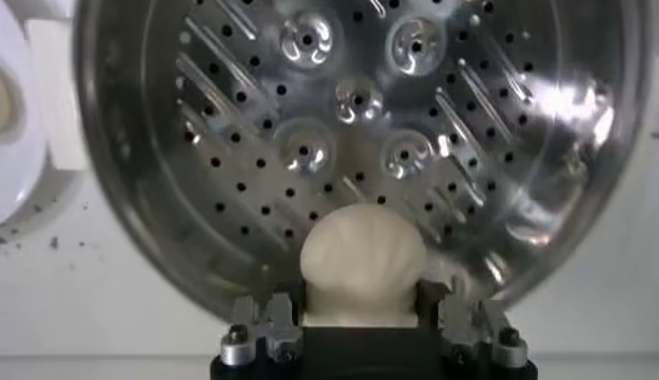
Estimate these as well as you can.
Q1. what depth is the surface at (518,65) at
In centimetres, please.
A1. 27.0 centimetres

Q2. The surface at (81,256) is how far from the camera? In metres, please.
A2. 0.471 metres

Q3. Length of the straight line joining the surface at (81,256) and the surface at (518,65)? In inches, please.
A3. 19.0 inches

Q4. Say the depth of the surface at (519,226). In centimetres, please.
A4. 27.7 centimetres

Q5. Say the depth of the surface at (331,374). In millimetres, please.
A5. 139 millimetres

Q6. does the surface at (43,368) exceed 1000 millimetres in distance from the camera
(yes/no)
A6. no

